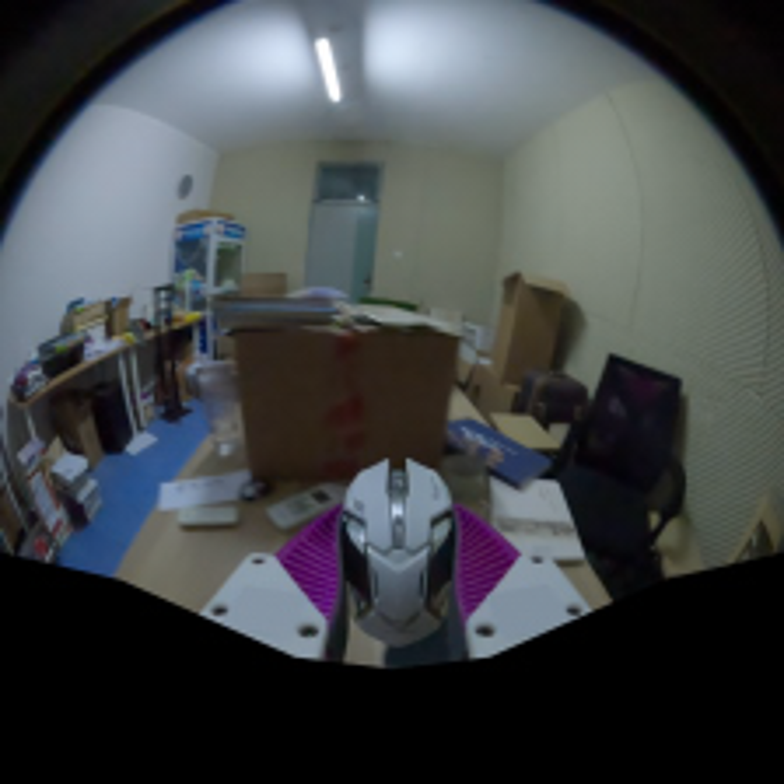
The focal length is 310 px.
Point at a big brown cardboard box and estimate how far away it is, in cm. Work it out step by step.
Pixel: (316, 404)
Opposite edges: (243, 404), (446, 404)
Size in pixels = 446 - 243 = 203 px
True size ≈ 38.8 cm
Distance = focal length × true size / size in pixels = 310 × 38.8 / 203 = 59.3 cm
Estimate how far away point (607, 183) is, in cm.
132.6
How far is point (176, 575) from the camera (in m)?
0.31
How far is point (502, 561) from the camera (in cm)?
8.8
